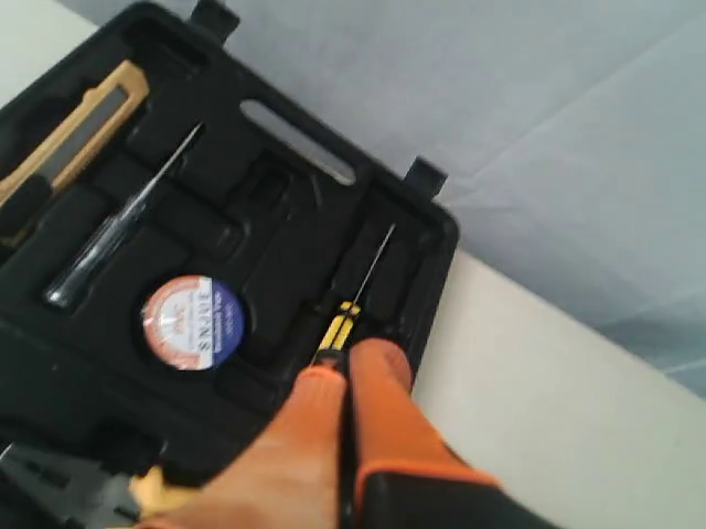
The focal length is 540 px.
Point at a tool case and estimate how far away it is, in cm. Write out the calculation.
Location: (254, 215)
Edges: (22, 242), (456, 242)
Apparent size = 456 - 22 = 434 px
True size ≈ 28.7 cm
Distance from the camera = focal length * true size / apparent size = 540 * 28.7 / 434 = 35.7 cm
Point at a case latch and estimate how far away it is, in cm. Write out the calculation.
Location: (423, 176)
Edges: (410, 168), (440, 189)
Apparent size = sqrt((440 - 410)^2 + (189 - 168)^2) = 37 px
True size ≈ 3.2 cm
Distance from the camera = focal length * true size / apparent size = 540 * 3.2 / 37 = 46.7 cm
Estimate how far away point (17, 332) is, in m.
0.25
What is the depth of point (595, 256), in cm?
52.4
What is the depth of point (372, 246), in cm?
38.7
